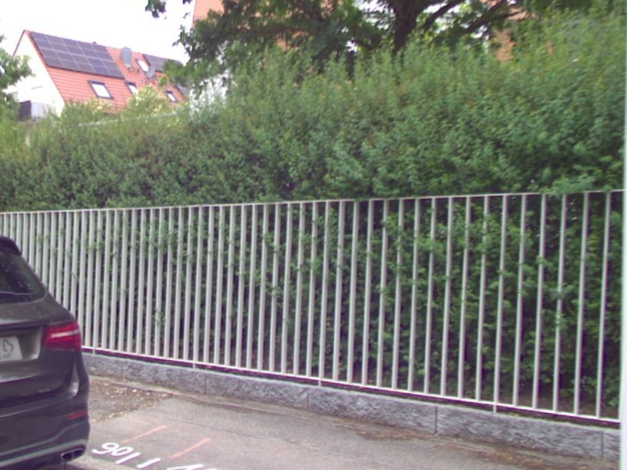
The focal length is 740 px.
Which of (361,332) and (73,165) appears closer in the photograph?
(361,332)

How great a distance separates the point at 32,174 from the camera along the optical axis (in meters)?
7.83

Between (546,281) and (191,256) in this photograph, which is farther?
(191,256)

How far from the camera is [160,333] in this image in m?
7.18

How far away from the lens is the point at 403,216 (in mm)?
5961

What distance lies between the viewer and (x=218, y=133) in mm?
6822

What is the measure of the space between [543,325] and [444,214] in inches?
40.2

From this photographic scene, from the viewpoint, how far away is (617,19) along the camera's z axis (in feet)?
17.4

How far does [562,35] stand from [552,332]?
1991 millimetres

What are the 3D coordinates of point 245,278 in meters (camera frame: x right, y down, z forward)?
(-0.63, 0.39, 6.84)

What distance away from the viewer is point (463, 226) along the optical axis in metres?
5.62

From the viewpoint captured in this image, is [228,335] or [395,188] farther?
[228,335]

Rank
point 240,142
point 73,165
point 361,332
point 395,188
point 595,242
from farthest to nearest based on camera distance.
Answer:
point 73,165 → point 240,142 → point 361,332 → point 395,188 → point 595,242

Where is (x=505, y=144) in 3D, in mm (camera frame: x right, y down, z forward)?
(1274, -606, 5477)

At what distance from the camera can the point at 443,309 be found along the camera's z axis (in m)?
5.71

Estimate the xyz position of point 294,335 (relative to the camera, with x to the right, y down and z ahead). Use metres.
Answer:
(-0.18, 0.88, 6.79)

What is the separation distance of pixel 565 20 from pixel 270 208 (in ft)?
8.35

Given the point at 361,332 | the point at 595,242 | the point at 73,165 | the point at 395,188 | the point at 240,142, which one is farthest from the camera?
the point at 73,165

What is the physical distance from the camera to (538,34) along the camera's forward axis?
5.70 m

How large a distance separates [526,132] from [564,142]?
0.91 feet

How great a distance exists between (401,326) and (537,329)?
0.92 meters

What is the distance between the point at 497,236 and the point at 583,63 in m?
1.23

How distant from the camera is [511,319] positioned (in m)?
5.60
